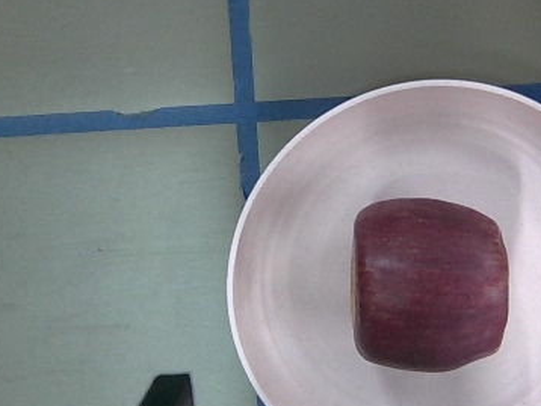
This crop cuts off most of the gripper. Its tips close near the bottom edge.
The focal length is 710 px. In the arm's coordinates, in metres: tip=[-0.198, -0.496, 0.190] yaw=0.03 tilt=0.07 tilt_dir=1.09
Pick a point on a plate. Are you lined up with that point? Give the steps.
Plate: at (478, 147)
Where the gripper would land: (380, 271)
Error right in the picture ~ 0.052 m
Error up in the picture ~ 0.045 m
Picture right, in the arm's axes = (cos(yaw), sin(yaw)) = (cos(0.03), sin(0.03)) = (1.000, 0.030)
Picture up, in the arm's axes = (-sin(yaw), cos(yaw)) = (-0.030, 1.000)
Move = error right * picture right + error up * picture up = 0.052 * (1.000, 0.030) + 0.045 * (-0.030, 1.000) = (0.051, 0.047) m
New position = tip + move = (-0.198, -0.496) + (0.051, 0.047) = (-0.147, -0.449) m
Distance to move = sqrt(0.051**2 + 0.047**2) = 0.069 m
Lined up (within 0.02 m)? 0.069 >= 0.02, so no
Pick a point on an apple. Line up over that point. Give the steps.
Apple: at (429, 261)
Where the gripper would land: (380, 271)
Error right in the picture ~ 0.020 m
Error up in the picture ~ 0.003 m
Picture right, in the arm's axes = (cos(yaw), sin(yaw)) = (cos(0.03), sin(0.03)) = (1.000, 0.030)
Picture up, in the arm's axes = (-sin(yaw), cos(yaw)) = (-0.030, 1.000)
Move = error right * picture right + error up * picture up = 0.020 * (1.000, 0.030) + 0.003 * (-0.030, 1.000) = (0.020, 0.004) m
New position = tip + move = (-0.198, -0.496) + (0.020, 0.004) = (-0.178, -0.492) m
Distance to move = sqrt(0.020**2 + 0.004**2) = 0.02040 m
Lined up before moving (within 0.02 m)? 0.02040 >= 0.02, so no
